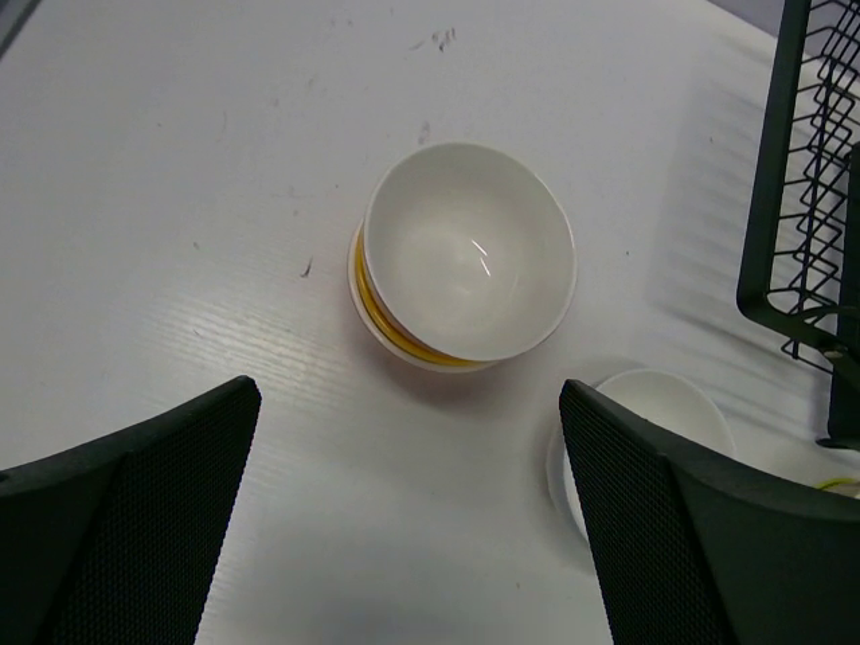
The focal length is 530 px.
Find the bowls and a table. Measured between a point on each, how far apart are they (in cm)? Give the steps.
Bowls: at (469, 257), depth ≈ 31.2 cm
Table: at (203, 202), depth ≈ 33.6 cm
Gap across the image ≈ 17.3 cm
Depth gap = 33.6 − 31.2 = 2.4 cm
Straight-line distance = √(gap across the image² + depth gap²) = √(17.3² + 2.4²) = 17.5 cm
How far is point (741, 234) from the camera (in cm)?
43.4
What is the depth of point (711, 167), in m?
0.442
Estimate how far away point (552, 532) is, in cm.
34.4
